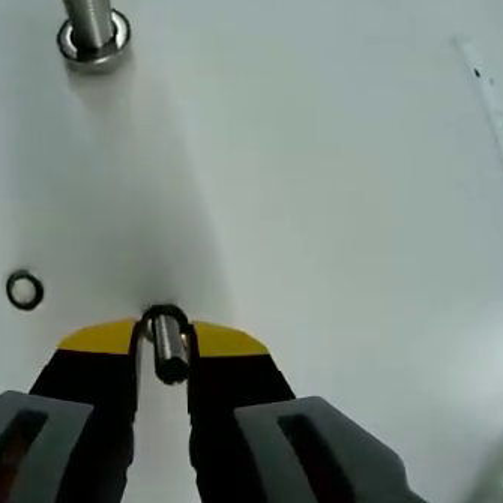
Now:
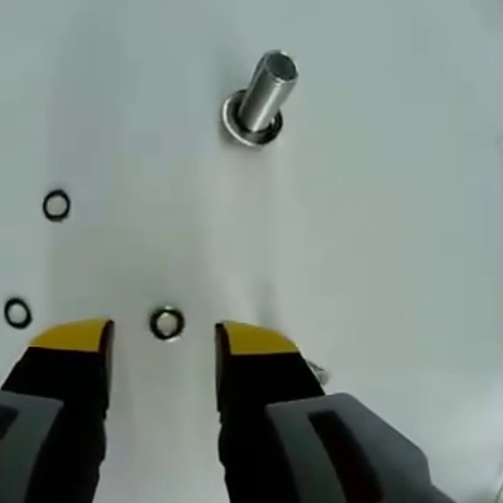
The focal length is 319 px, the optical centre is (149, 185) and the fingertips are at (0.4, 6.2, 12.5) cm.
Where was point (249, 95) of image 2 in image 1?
[70, 7]
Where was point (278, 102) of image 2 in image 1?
[103, 3]
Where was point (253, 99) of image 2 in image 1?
[74, 11]
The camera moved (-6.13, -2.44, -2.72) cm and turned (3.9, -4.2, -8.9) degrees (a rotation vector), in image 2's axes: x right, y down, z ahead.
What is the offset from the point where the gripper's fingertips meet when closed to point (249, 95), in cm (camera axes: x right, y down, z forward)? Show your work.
Match in image 1: (70, 7)
Lens distortion: too large to triangulate
Depth by eye ≈ 14.9 cm
Right of the camera ≈ 5.0 cm
Down from the camera ≈ -4.5 cm
From the fingertips = (right, down, depth) − fingertips = (5.0, -4.5, 14.9) − (0.4, 6.2, 12.5) = (4.6, -10.7, 2.4) cm
If I closed now, would that point be between the fingertips? no
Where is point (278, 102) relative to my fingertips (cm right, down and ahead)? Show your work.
Match in image 1: (103, 3)
Lens distortion: too large to triangulate
Depth by eye ≈ 14.1 cm
Right of the camera ≈ 6.2 cm
Down from the camera ≈ -4.0 cm
From the fingertips = (right, down, depth) − fingertips = (6.2, -4.0, 14.1) − (0.4, 6.2, 12.5) = (5.8, -10.2, 1.6) cm
If I closed now, would that point be between the fingertips? no
